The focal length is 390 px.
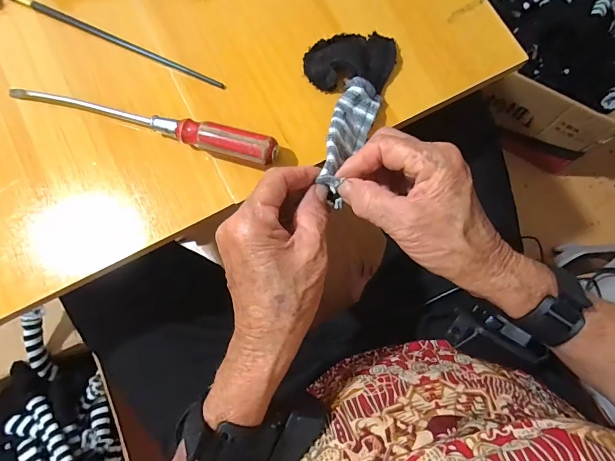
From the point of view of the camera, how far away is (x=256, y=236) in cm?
23.4

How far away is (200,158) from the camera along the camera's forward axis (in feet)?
1.110

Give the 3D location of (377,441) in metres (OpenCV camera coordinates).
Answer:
(0.048, 0.143, 0.259)

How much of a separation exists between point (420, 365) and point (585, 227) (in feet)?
2.402

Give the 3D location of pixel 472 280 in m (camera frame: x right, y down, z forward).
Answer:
(0.106, 0.032, 0.242)

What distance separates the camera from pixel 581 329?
24.9 cm

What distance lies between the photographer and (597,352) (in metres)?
0.257

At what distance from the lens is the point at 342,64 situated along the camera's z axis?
0.335 meters

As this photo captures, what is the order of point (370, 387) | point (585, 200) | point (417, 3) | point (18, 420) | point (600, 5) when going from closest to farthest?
point (370, 387) → point (417, 3) → point (18, 420) → point (600, 5) → point (585, 200)

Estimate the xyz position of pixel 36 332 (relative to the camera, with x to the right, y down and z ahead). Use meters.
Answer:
(-0.354, 0.133, 0.522)

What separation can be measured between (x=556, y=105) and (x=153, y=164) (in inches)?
26.48

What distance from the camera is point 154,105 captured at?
35.1cm

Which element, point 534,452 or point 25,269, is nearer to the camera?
point 534,452

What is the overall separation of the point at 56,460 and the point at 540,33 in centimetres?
99.9

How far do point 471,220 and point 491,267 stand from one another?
34mm

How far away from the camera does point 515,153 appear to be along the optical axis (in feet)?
2.654

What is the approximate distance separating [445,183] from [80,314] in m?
0.419

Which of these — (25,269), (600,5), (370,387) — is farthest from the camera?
(600,5)

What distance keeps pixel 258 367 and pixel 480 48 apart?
1.093ft

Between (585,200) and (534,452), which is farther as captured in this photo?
(585,200)

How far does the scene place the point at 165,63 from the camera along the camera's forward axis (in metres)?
0.357

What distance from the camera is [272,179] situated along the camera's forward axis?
0.251 metres
